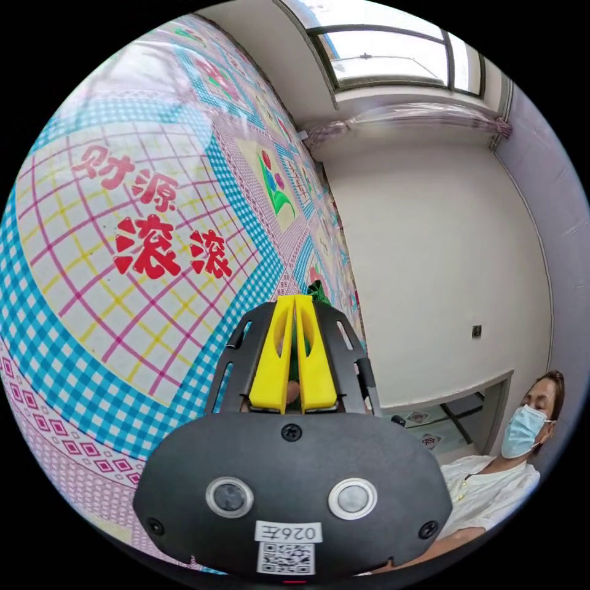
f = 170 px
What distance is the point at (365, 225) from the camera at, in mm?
About 1368 millimetres.
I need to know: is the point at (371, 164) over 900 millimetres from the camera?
yes
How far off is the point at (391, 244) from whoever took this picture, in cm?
I'd say 129.2 centimetres.
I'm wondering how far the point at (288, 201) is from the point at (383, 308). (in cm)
About 123.2 centimetres.
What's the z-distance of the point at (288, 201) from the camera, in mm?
384 millimetres.
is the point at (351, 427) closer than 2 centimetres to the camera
no
